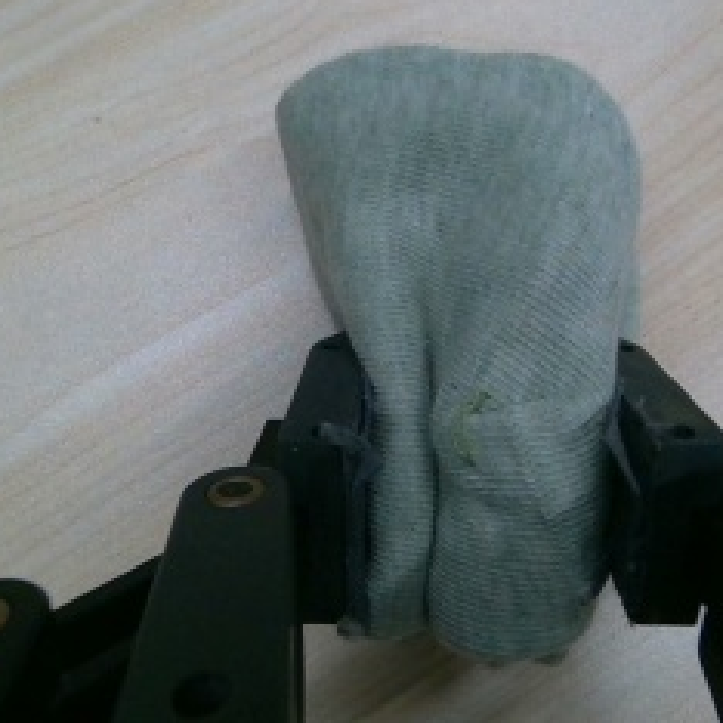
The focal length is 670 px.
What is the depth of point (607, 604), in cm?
11.0
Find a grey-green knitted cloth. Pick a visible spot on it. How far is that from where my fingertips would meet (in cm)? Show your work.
Where the fingertips would meet: pixel (471, 397), depth ≈ 11.4 cm
Grey-green knitted cloth: pixel (461, 159), depth ≈ 8.7 cm
Ahead = object depth - fingertip depth = 8.7 - 11.4 = -2.7 cm
Right of the fingertips ≈ -0.3 cm
Down from the fingertips ≈ -3.3 cm
Straight-line distance = sqrt(ahead^2 + right^2 + down^2) = sqrt((-2.7)^2 + (-0.3)^2 + (-3.3)^2) = 4.3 cm
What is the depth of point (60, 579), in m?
0.112
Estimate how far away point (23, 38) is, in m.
0.130
